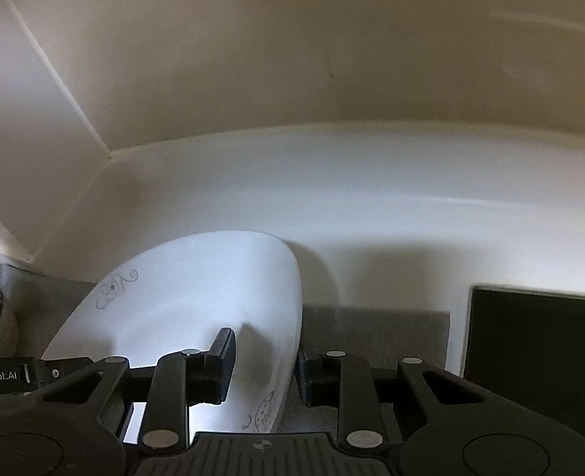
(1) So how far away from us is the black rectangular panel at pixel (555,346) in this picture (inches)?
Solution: The camera is 5.6 inches from the black rectangular panel at pixel (555,346).
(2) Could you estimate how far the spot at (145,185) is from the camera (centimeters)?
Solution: It's 32.6 centimeters away.
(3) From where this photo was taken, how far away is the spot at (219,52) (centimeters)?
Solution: The spot at (219,52) sits about 21.8 centimeters away.
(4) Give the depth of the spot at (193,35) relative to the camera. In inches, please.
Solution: The depth is 8.3 inches.
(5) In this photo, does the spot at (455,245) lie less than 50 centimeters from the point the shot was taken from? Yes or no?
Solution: Yes.
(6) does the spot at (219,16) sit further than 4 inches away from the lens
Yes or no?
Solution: Yes.
